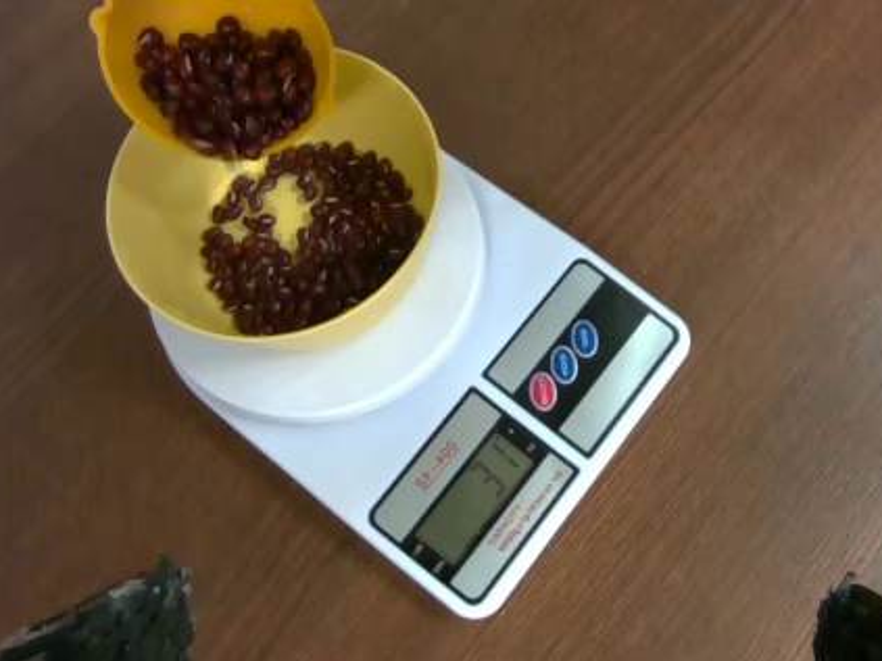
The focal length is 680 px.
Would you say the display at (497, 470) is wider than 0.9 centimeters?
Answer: yes
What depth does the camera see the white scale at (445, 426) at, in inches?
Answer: 10.8 inches
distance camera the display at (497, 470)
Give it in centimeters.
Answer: 27.3 centimeters
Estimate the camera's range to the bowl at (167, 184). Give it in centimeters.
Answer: 26.1 centimeters
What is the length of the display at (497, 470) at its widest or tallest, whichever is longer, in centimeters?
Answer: 5.2 centimeters
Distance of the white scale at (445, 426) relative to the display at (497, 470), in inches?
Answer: 1.1 inches
